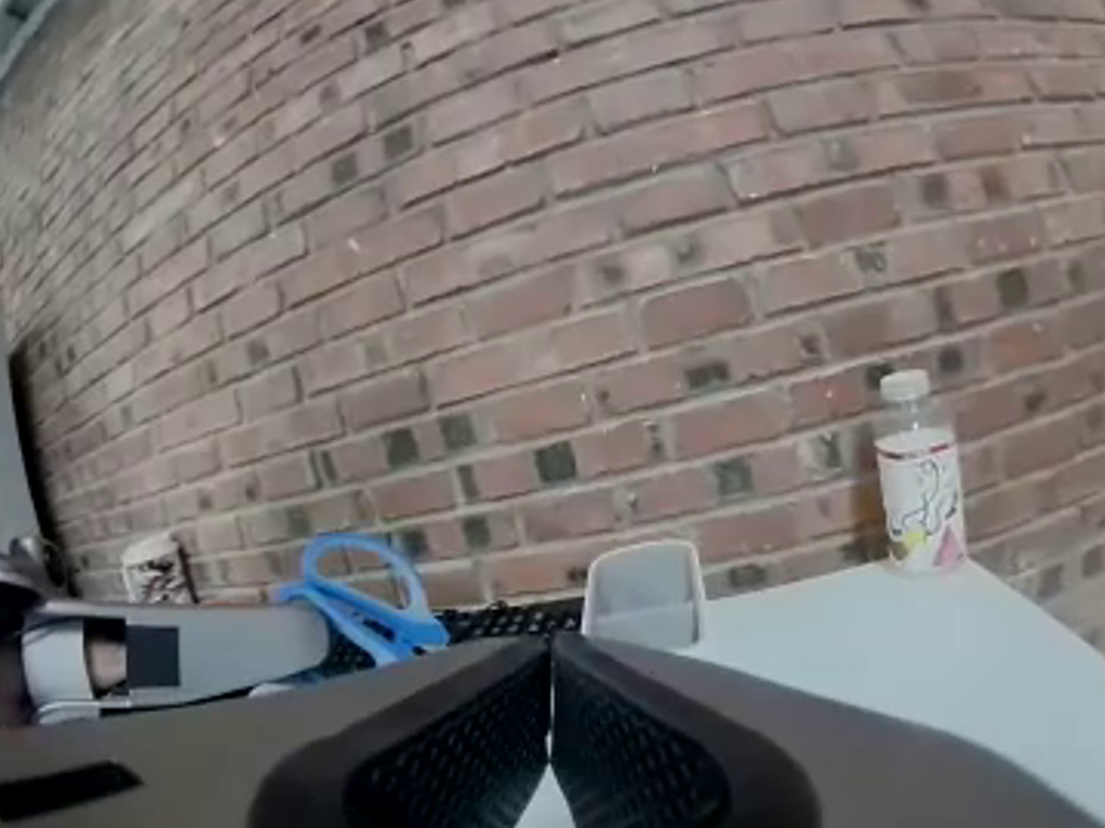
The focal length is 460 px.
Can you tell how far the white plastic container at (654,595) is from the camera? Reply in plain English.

It's roughly 39.4 cm from the lens.

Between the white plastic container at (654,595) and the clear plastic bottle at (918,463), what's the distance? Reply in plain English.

My estimate is 25.3 cm.

